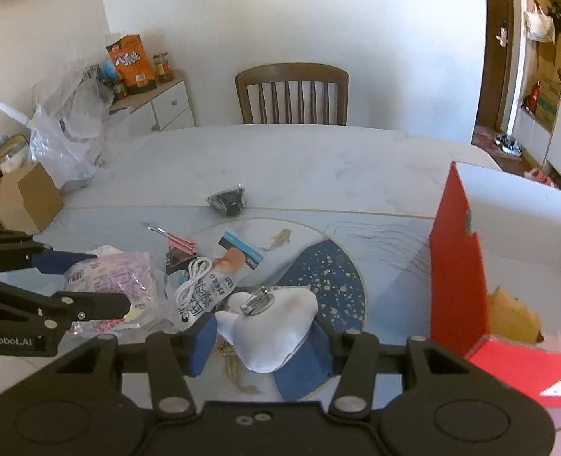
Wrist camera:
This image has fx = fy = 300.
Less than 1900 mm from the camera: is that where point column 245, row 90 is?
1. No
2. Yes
2.
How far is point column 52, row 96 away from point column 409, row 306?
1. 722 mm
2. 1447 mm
1.
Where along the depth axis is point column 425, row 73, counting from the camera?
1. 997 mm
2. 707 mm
1.
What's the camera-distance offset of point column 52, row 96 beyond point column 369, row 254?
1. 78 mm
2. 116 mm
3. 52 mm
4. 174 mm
2.
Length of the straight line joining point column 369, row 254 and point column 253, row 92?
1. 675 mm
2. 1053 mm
2.
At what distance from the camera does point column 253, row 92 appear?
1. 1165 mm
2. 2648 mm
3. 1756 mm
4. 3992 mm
1.
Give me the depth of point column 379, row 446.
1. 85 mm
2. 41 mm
2.
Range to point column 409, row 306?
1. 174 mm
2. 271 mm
2.
